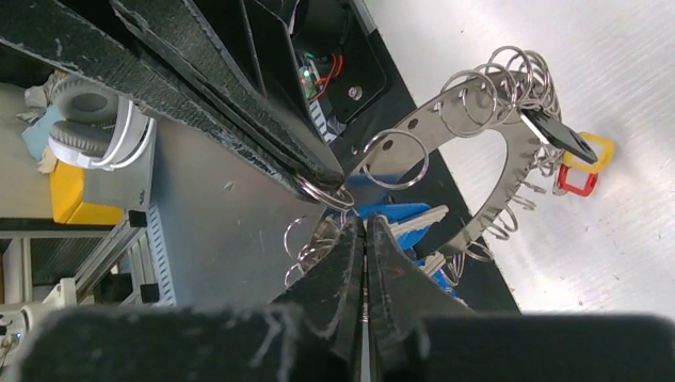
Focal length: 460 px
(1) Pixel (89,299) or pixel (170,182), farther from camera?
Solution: For pixel (89,299) versus pixel (170,182), the deeper object is pixel (89,299).
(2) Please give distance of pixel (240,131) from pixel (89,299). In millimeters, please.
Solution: Pixel (240,131) and pixel (89,299) are 882 millimetres apart.
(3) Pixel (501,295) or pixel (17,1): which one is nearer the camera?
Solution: Out of pixel (501,295) and pixel (17,1), closest to the camera is pixel (17,1).
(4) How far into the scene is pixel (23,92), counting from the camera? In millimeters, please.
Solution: Pixel (23,92) has a depth from the camera of 2580 millimetres.
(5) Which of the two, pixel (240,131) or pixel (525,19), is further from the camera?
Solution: For pixel (240,131) versus pixel (525,19), the deeper object is pixel (525,19).
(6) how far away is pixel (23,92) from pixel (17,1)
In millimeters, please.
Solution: The actual distance between pixel (17,1) and pixel (23,92) is close to 2966 millimetres.
